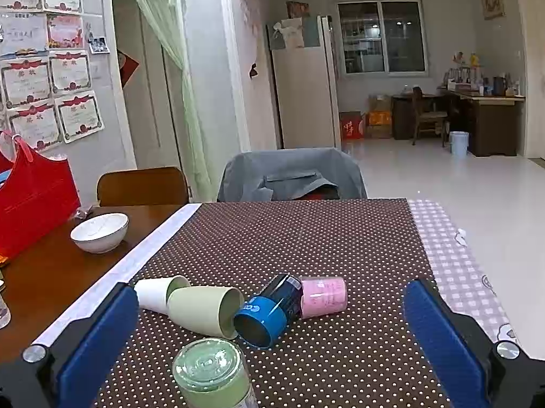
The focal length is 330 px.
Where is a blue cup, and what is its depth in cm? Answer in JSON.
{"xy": [261, 322], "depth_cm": 40.6}
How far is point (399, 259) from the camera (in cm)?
58.6
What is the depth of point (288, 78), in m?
3.814
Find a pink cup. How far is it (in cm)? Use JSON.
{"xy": [324, 295], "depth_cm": 45.3}
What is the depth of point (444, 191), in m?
2.599
